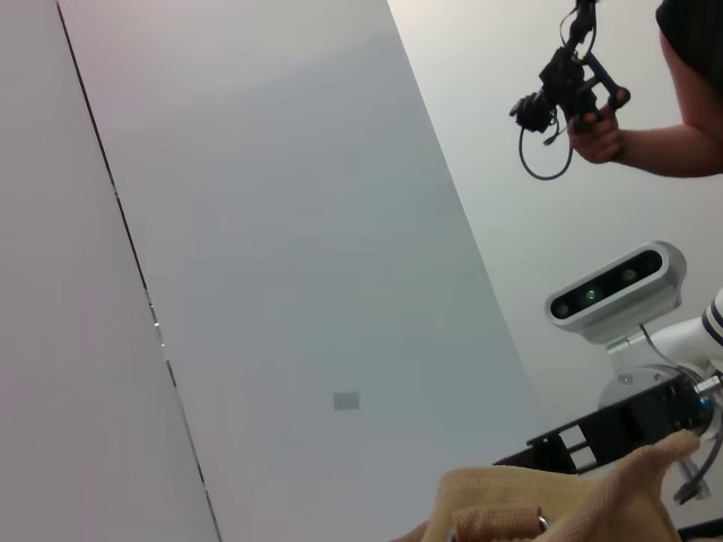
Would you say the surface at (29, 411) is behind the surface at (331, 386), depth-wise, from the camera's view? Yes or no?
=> no
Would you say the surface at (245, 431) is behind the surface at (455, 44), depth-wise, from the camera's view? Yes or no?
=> no
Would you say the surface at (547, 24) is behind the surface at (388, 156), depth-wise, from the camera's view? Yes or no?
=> yes
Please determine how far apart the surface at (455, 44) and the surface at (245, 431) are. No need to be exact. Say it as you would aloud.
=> sixty-three inches
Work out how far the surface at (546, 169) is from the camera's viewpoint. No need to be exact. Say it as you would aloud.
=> seventy-one inches
